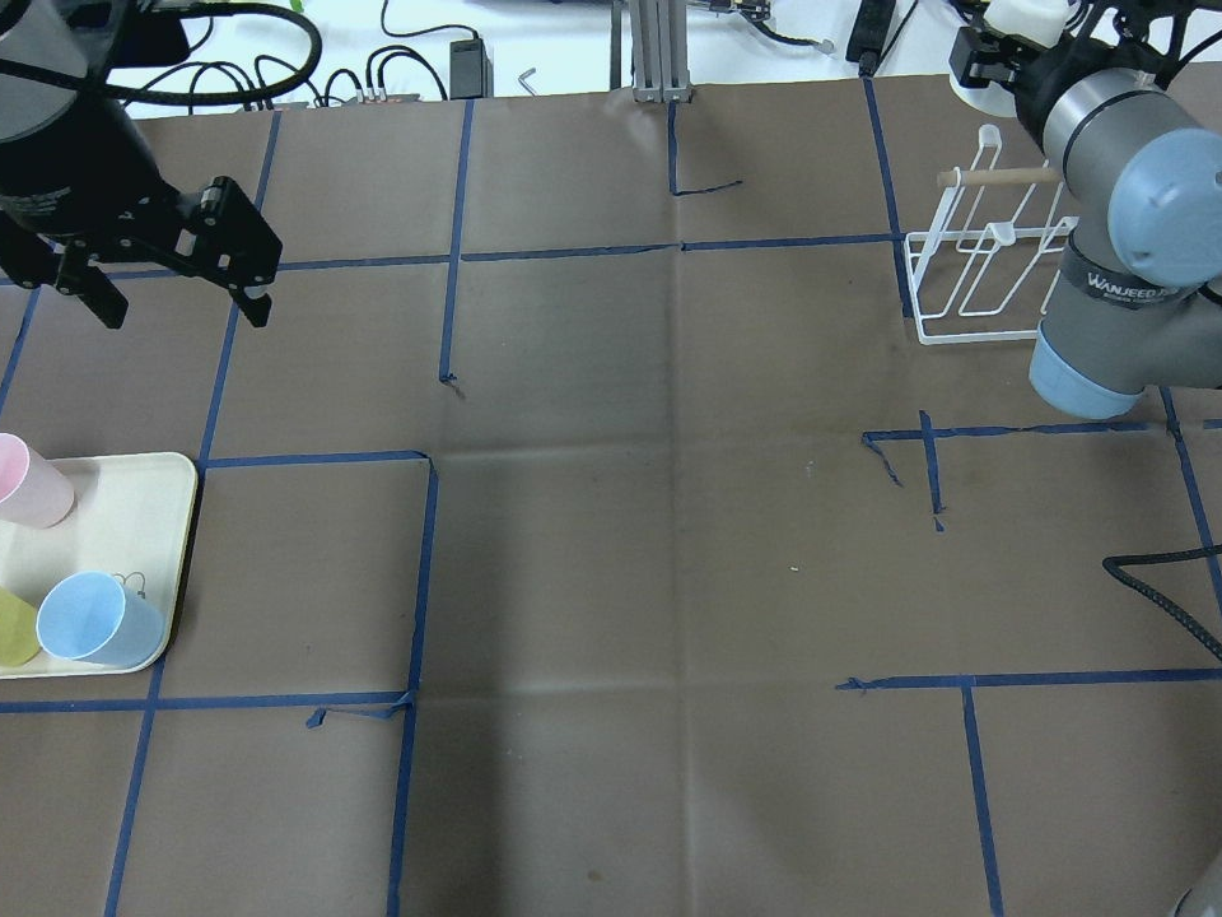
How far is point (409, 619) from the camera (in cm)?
82.5
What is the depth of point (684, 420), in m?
0.894
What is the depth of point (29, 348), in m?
0.982
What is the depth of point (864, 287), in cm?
94.8
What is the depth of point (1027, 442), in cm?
86.5
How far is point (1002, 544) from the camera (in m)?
0.827
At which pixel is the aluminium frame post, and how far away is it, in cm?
(658, 28), 97.5 cm
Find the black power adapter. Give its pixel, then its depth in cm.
(471, 74), 119.3 cm
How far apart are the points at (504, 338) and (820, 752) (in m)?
0.519
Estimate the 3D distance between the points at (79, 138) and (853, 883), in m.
0.714
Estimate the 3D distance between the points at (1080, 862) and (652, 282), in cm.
66.9
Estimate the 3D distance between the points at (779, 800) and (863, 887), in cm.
9.1
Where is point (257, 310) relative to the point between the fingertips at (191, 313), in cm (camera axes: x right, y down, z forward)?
4.8, 0.0, -1.5
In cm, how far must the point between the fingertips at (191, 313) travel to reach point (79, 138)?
16.3
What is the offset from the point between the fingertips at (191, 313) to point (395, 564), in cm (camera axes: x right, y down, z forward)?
4.1, 19.2, 29.1
